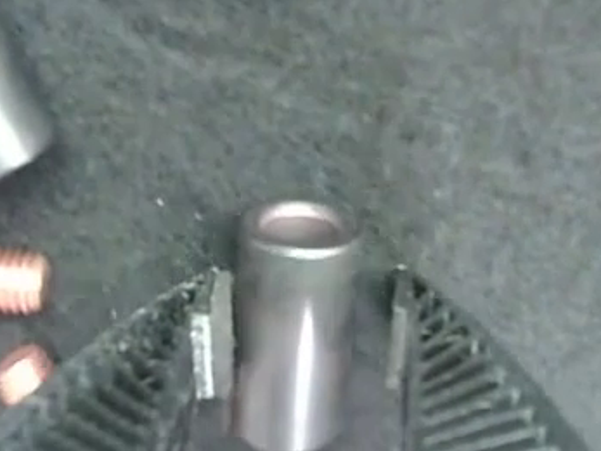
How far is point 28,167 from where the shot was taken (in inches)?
5.23

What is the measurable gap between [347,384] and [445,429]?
3.5 centimetres

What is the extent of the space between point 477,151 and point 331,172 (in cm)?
2.4

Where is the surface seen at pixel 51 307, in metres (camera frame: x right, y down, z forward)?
(-0.046, 0.015, 0.144)

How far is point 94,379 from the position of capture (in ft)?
0.34

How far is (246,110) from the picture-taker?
0.420 feet

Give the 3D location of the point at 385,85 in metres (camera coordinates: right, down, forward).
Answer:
(0.014, -0.022, 0.126)

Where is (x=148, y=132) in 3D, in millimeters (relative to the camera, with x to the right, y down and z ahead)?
(-25, -15, 130)

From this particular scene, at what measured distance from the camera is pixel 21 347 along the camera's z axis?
146 mm

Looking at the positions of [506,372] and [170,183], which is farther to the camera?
[170,183]

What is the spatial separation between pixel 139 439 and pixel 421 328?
0.04 metres

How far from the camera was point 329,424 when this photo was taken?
12.9cm

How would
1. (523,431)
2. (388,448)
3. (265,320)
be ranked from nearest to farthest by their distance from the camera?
1. (523,431)
2. (265,320)
3. (388,448)

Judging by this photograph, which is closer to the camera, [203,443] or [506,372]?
[506,372]

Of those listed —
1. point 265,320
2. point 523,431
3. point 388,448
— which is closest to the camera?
point 523,431

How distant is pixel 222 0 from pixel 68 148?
0.04 metres

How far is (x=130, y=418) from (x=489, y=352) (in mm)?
48

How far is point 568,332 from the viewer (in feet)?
0.47

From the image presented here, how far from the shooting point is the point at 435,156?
13.0 centimetres

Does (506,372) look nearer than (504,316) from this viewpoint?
Yes

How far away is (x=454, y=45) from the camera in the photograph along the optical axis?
123 mm

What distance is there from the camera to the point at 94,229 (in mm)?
137

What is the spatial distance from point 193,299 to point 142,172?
0.03 meters
